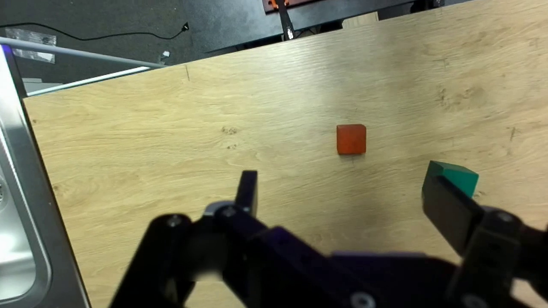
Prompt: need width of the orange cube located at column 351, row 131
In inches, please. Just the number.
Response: 1.7

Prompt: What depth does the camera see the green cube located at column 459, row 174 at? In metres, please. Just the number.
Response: 0.443

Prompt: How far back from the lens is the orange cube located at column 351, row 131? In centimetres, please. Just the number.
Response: 48.5

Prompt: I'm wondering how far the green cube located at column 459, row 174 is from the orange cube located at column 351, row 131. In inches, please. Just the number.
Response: 6.4

